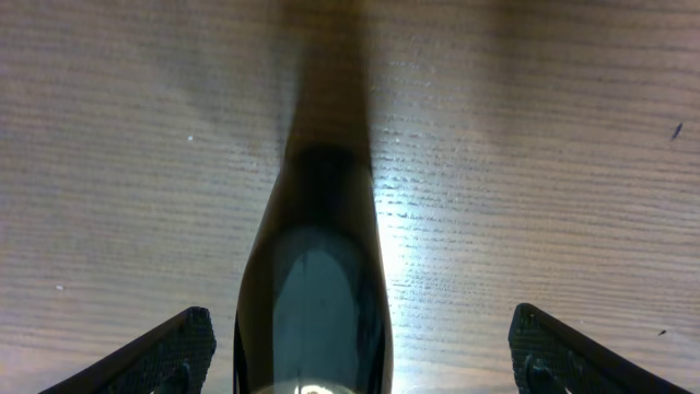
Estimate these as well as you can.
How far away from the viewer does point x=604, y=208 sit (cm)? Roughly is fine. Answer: Around 14 centimeters.
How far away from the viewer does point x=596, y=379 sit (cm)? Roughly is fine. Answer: Around 6 centimeters.
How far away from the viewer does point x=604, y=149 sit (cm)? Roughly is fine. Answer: Around 13 centimeters.
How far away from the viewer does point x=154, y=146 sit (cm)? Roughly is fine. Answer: Around 12 centimeters.
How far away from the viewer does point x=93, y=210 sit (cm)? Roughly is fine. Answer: Around 13 centimeters.
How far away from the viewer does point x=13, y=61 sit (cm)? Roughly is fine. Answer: Around 11 centimeters.
